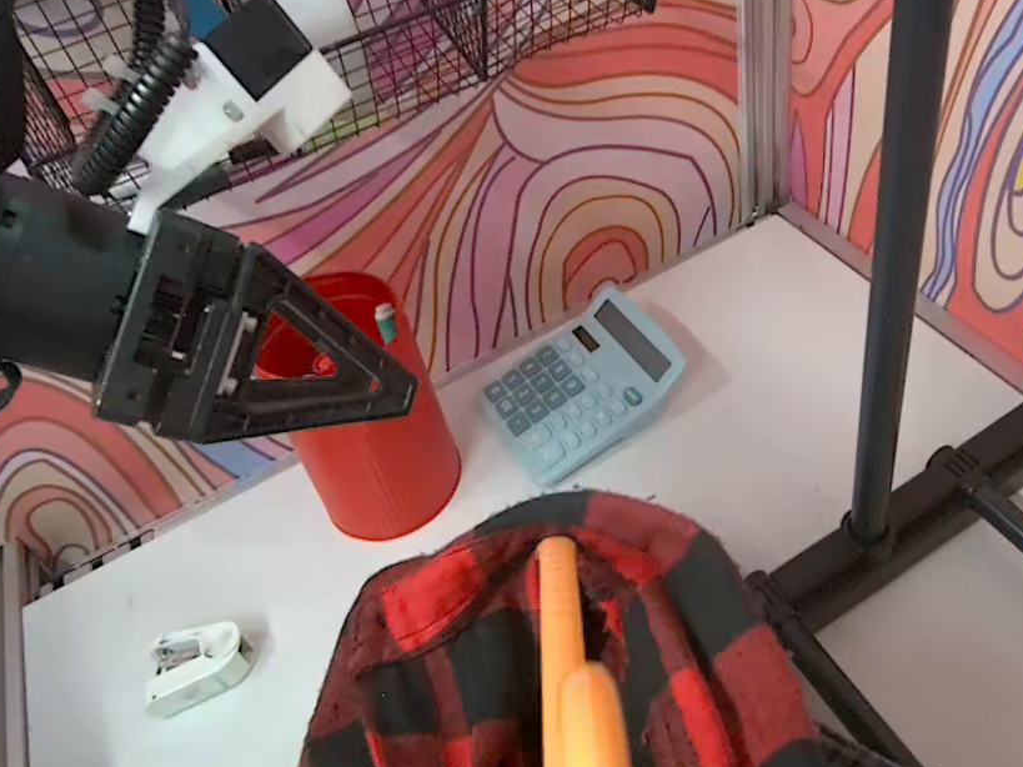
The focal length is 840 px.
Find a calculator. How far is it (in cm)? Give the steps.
Pixel: (600, 374)
Edges: (512, 448), (658, 327)
Size in the image = √((658 - 512)² + (448 - 327)²) = 190 px
Actual size ≈ 14.6 cm
Distance = focal length × actual size / size in the image = 840 × 14.6 / 190 = 64.5 cm
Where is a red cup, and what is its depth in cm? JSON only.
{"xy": [382, 467], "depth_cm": 57.6}
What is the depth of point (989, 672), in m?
0.49
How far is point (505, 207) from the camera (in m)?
0.74
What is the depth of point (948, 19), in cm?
31.5
